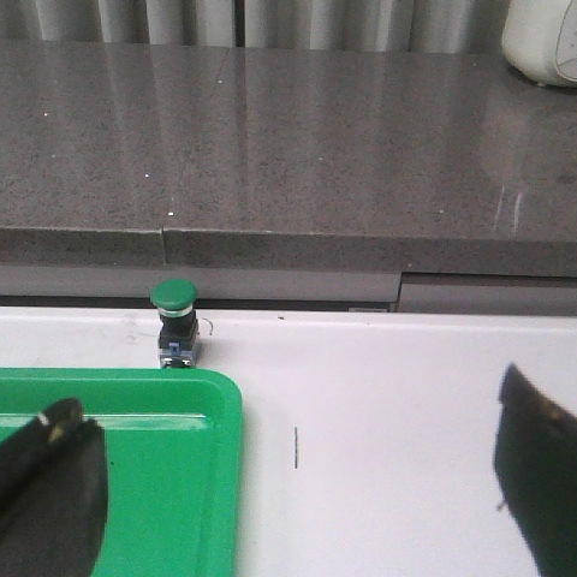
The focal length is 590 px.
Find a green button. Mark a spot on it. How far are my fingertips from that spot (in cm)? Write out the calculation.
Where the fingertips would meet: at (298, 437), depth ≈ 11.7 cm
Green button: at (176, 293), depth ≈ 48.9 cm
Ahead = object depth - fingertip depth = 48.9 - 11.7 = 37.2 cm
Right of the fingertips ≈ -9.2 cm
Down from the fingertips ≈ -1.6 cm
Total distance = √(ahead² + right² + down²) = √(37.2² + (-9.2)² + (-1.6)²) = 38.4 cm
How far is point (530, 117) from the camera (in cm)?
79.6
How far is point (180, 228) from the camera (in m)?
0.538
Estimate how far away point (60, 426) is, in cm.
9.9
